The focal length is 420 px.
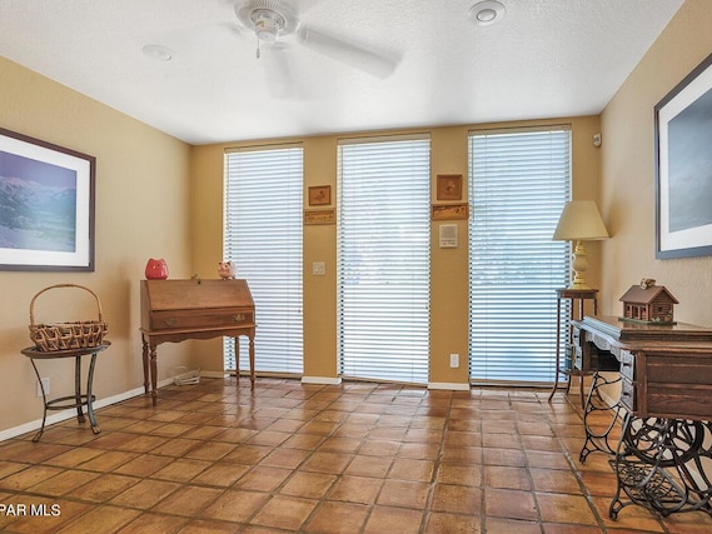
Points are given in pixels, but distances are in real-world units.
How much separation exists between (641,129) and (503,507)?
8.13 ft

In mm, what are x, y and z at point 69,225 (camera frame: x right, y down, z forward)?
(-2166, -313, 3288)

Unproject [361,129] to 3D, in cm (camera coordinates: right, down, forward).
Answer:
(5, -134, 411)

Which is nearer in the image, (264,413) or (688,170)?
(688,170)

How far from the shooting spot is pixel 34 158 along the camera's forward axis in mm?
3024

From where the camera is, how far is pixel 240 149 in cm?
458

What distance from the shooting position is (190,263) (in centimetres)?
468

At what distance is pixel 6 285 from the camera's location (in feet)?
9.41

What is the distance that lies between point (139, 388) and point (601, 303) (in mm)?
4220

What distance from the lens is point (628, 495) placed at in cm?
191

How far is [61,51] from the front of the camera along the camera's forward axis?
273 centimetres

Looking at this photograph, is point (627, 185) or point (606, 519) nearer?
point (606, 519)

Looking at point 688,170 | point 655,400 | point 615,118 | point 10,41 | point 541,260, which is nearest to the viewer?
point 655,400

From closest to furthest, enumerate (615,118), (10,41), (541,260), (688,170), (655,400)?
(655,400), (688,170), (10,41), (615,118), (541,260)

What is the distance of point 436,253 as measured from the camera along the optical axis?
13.1 ft

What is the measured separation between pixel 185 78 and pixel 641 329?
320 centimetres

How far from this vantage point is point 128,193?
152 inches

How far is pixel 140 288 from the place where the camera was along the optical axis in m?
3.82

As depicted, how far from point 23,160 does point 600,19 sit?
3.72 meters

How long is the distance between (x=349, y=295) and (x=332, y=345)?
1.75 feet

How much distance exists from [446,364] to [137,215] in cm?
318

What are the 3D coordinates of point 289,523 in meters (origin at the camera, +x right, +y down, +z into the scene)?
(-0.29, 1.12, 1.86)
